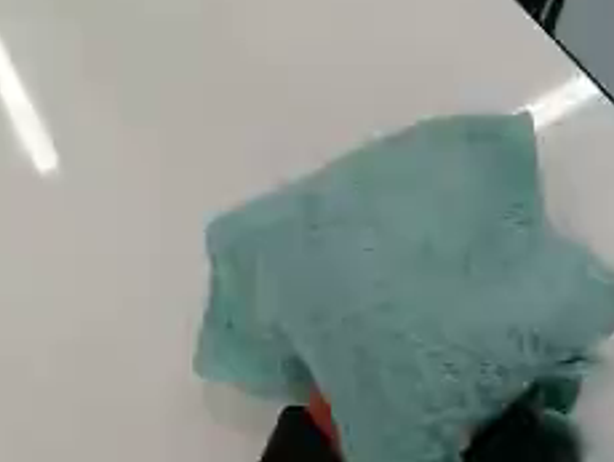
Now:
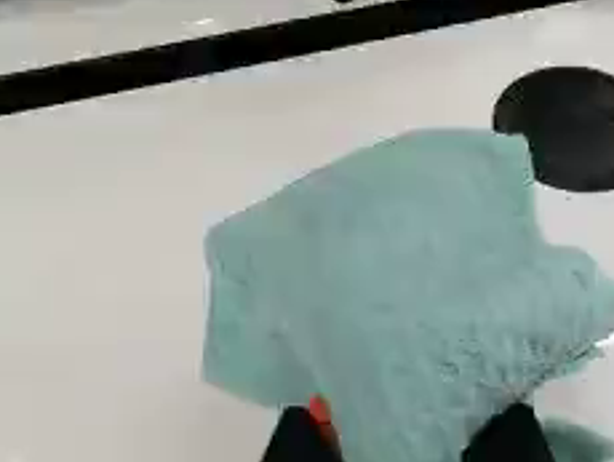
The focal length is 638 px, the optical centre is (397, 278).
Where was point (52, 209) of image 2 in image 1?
out of view
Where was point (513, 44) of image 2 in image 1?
out of view
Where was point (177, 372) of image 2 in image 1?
out of view
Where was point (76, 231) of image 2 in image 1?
out of view
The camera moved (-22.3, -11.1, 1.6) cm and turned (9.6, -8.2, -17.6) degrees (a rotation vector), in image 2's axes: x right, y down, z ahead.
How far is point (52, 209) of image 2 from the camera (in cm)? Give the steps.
Same point in image 1: out of view, so can't triangulate
Estimated depth ≈ 32.4 cm
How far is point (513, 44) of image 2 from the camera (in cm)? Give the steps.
Same point in image 1: out of view, so can't triangulate
Estimated depth ≈ 37.9 cm
